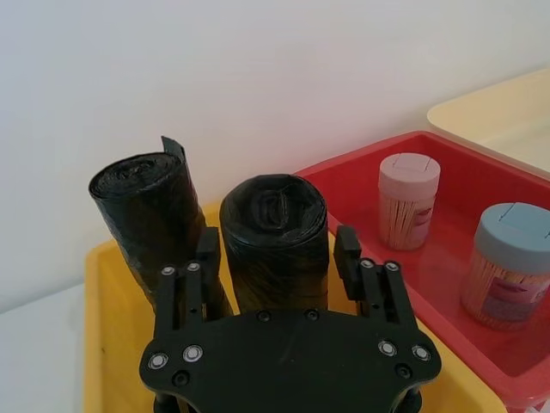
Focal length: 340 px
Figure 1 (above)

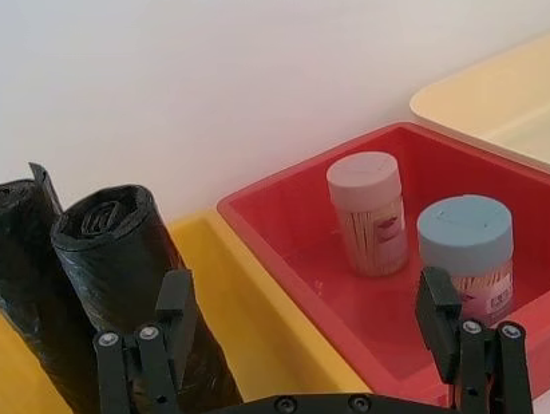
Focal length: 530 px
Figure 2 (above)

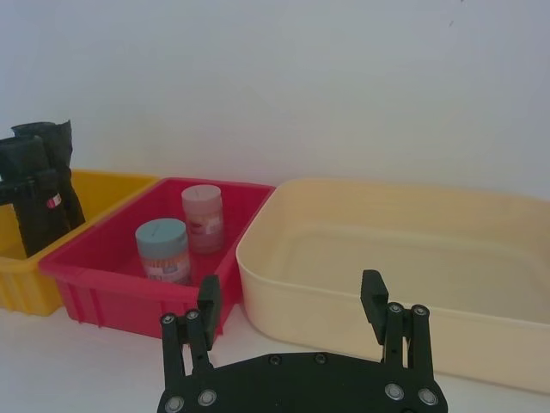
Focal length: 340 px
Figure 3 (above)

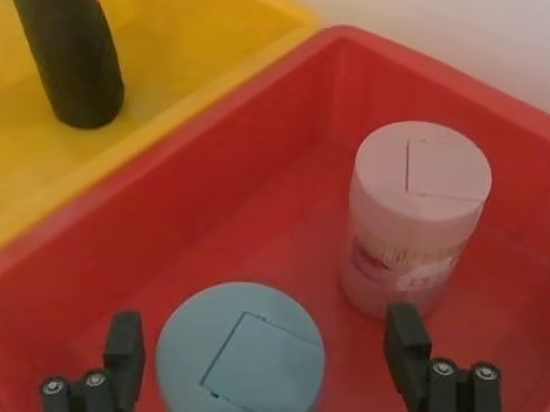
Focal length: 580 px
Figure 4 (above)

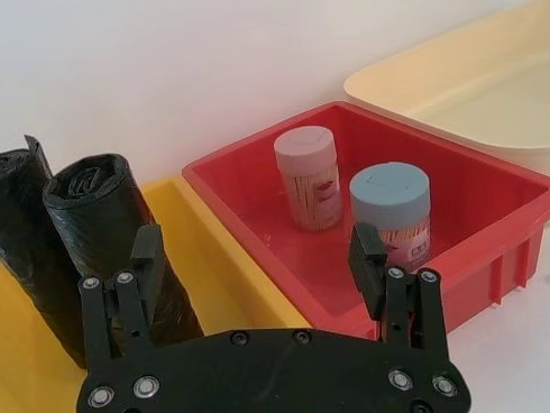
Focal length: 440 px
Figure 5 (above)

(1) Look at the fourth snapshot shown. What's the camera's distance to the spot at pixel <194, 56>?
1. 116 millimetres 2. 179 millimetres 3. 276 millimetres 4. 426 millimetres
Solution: 4
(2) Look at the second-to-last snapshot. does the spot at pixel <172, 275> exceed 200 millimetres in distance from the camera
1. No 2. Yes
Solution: 2
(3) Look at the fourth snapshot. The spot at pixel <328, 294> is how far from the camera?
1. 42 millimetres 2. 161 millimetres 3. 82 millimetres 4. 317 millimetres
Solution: 4
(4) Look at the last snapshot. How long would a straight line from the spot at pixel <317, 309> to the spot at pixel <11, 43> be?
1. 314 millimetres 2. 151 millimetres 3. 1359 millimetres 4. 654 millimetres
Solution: 1
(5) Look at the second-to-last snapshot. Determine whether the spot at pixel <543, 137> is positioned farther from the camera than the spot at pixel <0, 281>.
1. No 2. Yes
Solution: 2
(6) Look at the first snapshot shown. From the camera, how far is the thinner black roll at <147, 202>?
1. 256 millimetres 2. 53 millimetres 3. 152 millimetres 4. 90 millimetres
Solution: 3
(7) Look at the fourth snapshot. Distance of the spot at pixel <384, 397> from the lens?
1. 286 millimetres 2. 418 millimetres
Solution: 1
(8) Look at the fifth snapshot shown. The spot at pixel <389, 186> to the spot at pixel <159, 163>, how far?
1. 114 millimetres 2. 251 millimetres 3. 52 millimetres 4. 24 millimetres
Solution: 2
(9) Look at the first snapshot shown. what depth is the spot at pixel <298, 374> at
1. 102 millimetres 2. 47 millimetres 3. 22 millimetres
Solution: 1
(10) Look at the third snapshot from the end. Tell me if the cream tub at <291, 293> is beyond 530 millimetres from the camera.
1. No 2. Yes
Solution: 1
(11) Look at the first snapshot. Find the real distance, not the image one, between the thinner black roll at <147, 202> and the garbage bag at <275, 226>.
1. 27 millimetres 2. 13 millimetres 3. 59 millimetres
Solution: 3
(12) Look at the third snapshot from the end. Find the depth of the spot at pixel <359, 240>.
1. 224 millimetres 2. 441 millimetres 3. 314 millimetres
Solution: 2
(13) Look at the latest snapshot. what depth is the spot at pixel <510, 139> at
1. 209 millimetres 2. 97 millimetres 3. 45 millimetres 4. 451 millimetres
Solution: 4
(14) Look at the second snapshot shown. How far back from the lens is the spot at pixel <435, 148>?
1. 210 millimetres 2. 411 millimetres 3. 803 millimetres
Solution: 2
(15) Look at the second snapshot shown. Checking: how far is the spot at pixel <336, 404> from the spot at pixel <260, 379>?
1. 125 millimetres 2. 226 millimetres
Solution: 2
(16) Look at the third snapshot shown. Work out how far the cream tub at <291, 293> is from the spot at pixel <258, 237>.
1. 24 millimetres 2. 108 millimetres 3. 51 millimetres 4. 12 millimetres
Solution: 2
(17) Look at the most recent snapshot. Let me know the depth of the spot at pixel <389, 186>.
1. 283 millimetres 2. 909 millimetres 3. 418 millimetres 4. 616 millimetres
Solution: 1
